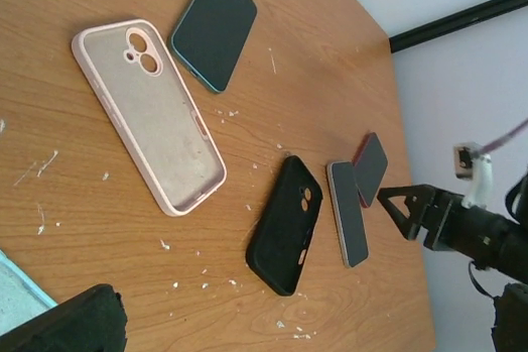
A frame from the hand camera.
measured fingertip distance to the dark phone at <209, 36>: 34 cm.
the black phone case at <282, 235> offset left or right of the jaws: Left 3 cm.
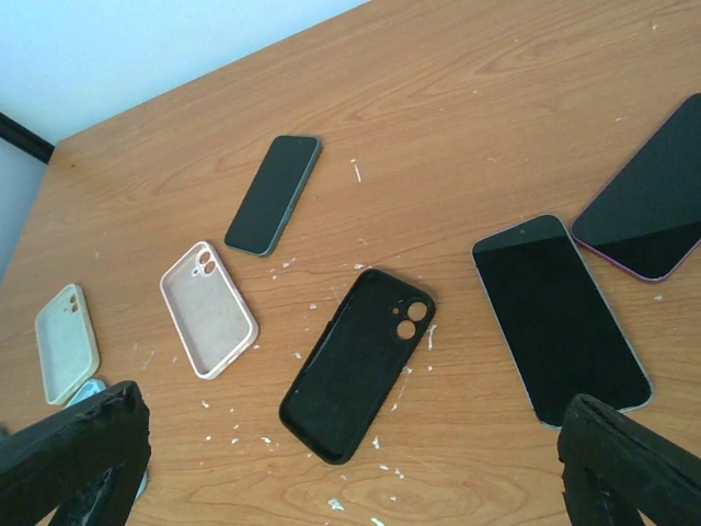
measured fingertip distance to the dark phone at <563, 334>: 24 cm.
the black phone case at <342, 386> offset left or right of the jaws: Left 1 cm.
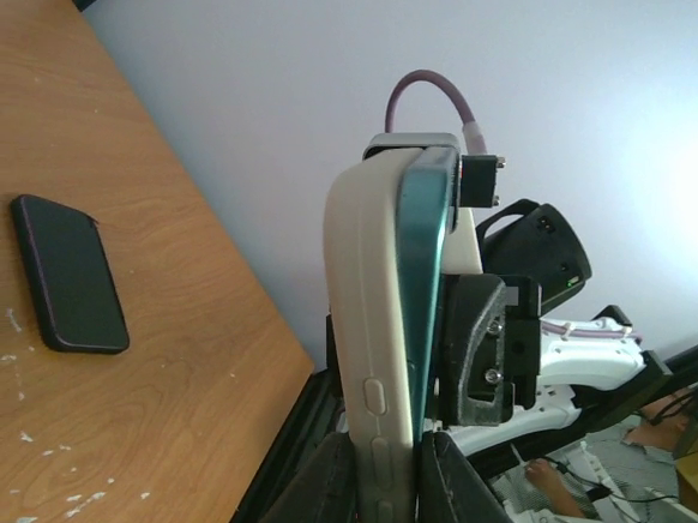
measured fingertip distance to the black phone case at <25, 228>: 42 cm.
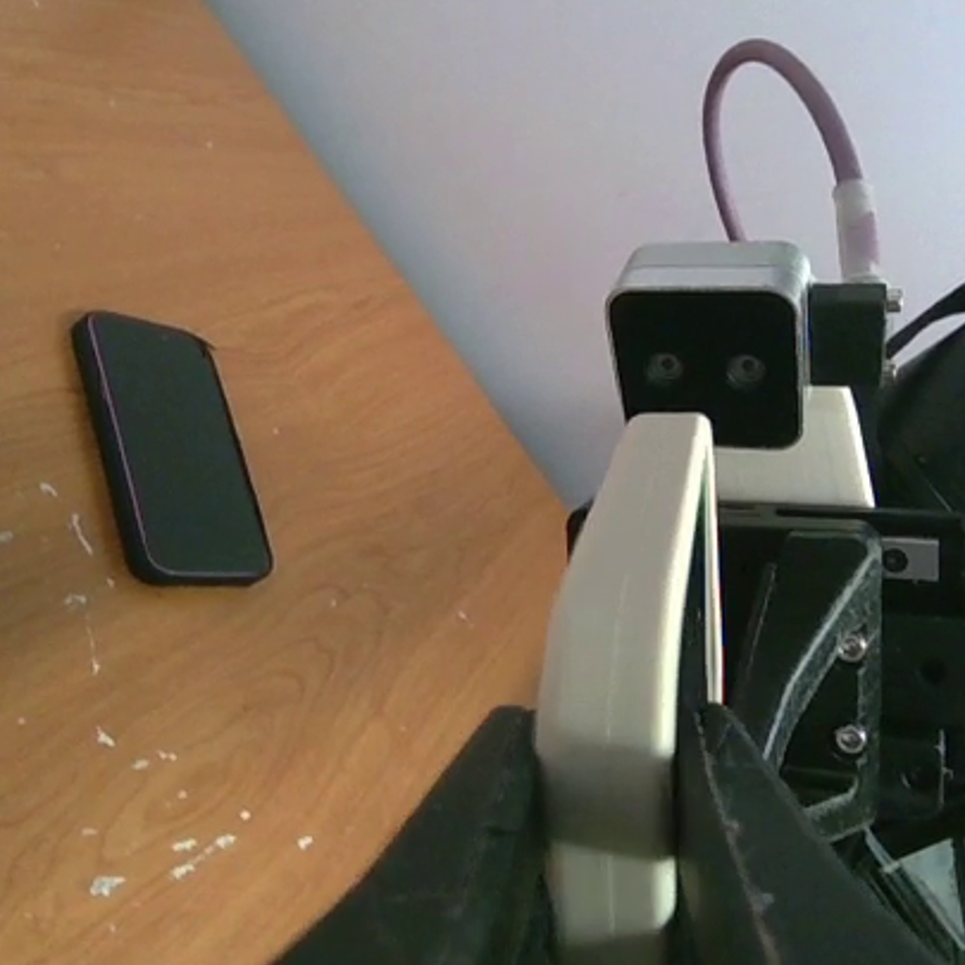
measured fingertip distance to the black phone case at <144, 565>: 37 cm.
